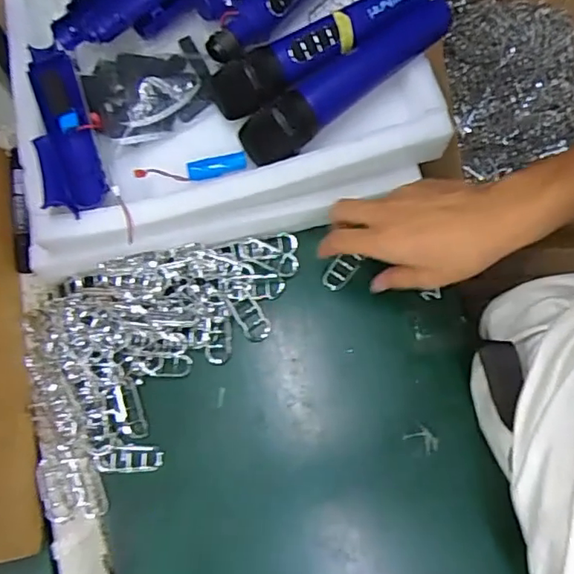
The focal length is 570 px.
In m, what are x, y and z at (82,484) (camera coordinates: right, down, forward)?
(-0.170, 0.164, 0.470)

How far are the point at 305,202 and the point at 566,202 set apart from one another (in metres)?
0.213

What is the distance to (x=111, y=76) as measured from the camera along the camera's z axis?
1.670 feet

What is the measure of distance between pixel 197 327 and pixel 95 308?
0.296 ft

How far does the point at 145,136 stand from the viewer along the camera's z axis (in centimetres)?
49.2

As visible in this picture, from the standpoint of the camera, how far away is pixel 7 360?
507 mm

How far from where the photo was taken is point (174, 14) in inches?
20.35

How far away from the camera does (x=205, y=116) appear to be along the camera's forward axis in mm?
499

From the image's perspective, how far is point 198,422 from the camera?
1.595 ft

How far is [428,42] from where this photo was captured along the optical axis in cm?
47.3

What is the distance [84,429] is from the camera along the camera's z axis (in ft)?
1.578

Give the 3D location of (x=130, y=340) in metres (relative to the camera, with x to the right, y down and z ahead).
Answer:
(-0.137, 0.047, 0.496)

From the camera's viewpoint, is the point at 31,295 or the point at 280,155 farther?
the point at 31,295

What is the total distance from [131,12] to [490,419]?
462mm

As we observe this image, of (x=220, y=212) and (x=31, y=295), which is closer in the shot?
(x=220, y=212)

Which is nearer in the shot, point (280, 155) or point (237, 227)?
point (280, 155)

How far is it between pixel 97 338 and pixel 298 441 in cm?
19.5

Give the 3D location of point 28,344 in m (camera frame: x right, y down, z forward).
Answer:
(-0.234, 0.052, 0.515)

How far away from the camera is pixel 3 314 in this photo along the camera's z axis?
51.4 centimetres

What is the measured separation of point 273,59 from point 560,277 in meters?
0.286
